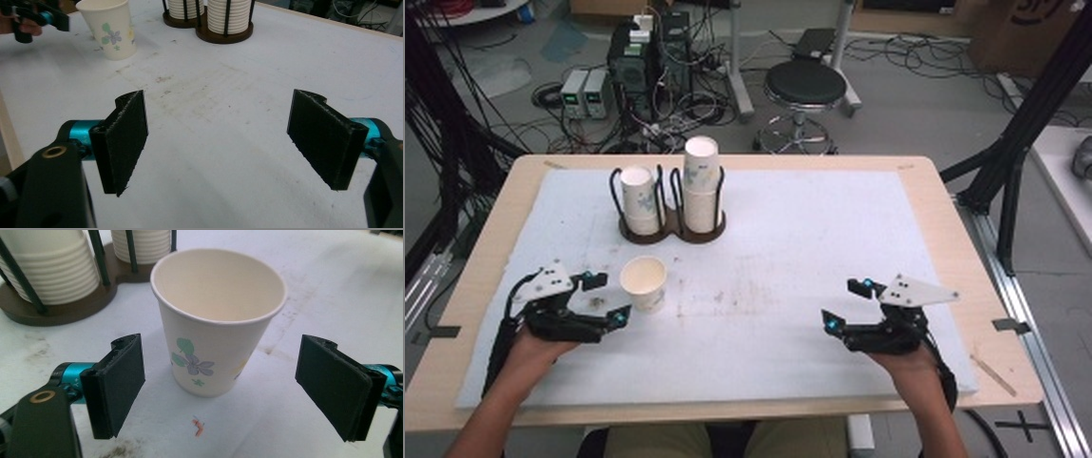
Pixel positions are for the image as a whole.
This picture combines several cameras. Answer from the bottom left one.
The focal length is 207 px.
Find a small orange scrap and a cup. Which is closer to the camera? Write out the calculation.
Small orange scrap: pixel (198, 426), depth ≈ 13.6 cm
Cup: pixel (216, 344), depth ≈ 9.9 cm
Depths: 9.9 < 13.6
Answer: cup
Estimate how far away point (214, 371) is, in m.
0.12
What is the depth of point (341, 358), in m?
0.08
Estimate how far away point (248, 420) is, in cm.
14.1
